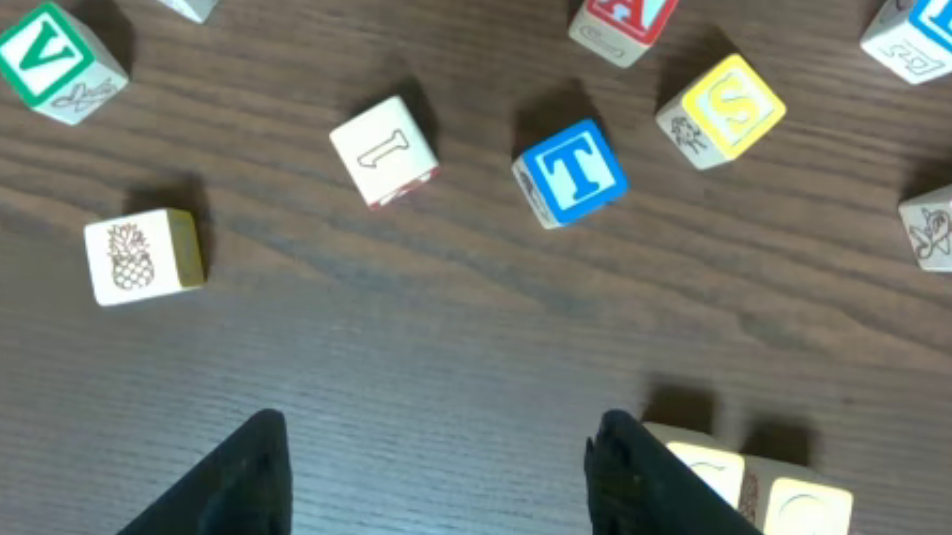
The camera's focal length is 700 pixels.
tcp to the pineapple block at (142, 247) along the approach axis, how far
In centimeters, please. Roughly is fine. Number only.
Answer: 14
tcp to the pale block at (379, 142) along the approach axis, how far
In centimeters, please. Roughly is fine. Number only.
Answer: 17
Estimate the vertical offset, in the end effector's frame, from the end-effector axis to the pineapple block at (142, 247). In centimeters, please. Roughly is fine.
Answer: 5 down
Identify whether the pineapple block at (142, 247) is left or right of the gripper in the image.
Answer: left
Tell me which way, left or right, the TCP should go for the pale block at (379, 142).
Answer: left
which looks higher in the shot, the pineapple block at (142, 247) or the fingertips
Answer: the pineapple block at (142, 247)
